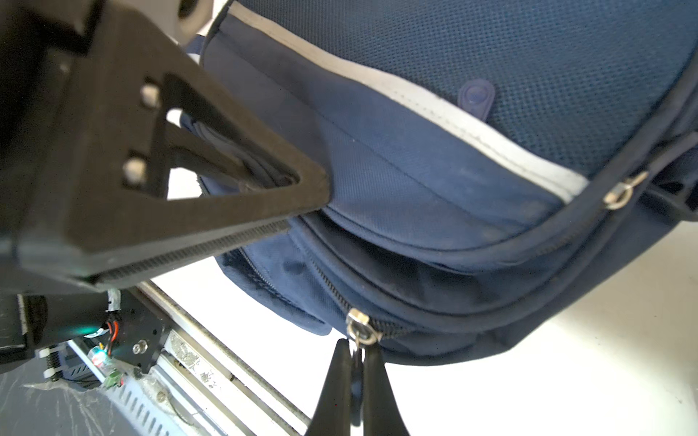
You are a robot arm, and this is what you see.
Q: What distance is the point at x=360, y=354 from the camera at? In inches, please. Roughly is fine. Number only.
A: 3
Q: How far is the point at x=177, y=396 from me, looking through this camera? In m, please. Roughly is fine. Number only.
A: 0.26
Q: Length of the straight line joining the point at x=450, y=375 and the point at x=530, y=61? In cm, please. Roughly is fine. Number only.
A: 21
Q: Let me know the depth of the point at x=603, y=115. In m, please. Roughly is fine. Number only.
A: 0.07
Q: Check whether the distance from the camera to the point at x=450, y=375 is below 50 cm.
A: Yes.
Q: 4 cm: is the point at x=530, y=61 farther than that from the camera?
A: Yes.
